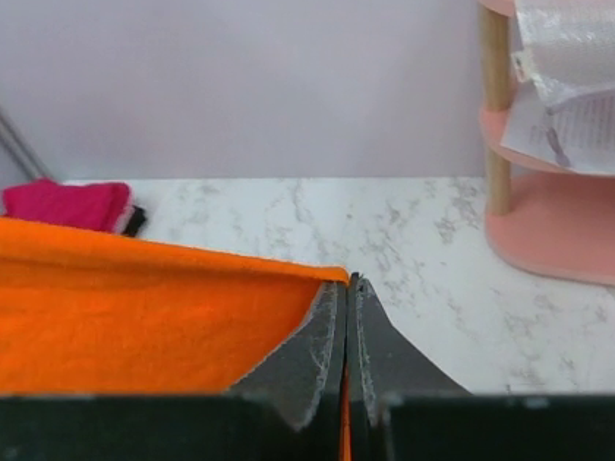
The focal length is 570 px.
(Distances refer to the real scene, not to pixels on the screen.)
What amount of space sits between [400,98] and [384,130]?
0.064 meters

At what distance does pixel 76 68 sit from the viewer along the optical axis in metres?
0.901

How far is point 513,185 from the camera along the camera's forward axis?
0.768 metres

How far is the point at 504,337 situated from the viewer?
2.134 feet

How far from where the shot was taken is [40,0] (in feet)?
2.701

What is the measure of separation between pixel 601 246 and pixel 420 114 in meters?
0.297

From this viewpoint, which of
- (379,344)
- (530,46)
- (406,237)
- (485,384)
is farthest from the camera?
(406,237)

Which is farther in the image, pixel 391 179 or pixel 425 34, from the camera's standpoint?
pixel 391 179

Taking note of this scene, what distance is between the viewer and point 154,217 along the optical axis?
0.974m

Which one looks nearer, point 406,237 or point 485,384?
point 485,384

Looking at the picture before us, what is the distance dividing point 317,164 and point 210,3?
0.291 m

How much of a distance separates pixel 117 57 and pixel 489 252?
0.607 metres

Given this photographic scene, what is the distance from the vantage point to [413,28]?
2.294ft

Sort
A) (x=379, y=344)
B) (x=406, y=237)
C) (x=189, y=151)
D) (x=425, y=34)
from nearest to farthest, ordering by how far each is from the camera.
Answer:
(x=379, y=344) < (x=425, y=34) < (x=406, y=237) < (x=189, y=151)

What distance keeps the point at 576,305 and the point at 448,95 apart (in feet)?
1.040

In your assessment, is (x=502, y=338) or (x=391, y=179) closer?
(x=502, y=338)

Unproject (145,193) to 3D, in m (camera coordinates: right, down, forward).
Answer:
(-0.281, -0.065, 1.024)

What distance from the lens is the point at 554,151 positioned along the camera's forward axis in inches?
21.80

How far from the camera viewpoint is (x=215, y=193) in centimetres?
97.4

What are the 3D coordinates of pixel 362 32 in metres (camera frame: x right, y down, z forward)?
(0.071, -0.255, 0.724)

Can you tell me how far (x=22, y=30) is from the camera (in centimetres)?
87.2

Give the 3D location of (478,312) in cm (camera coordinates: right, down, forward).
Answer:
(20.7, 9.9, 68.3)

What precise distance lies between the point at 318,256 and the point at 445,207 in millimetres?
198
